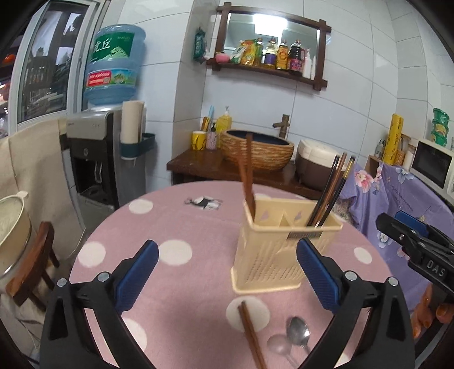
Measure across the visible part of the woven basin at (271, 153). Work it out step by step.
Real size ≈ 34.1 cm
Opposite edges: (220, 143), (290, 158)
Size in pixels = √((290 − 220)² + (158 − 143)²) = 72 px
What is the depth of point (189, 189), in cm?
56.9
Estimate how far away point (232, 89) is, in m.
0.992
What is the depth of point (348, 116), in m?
0.913
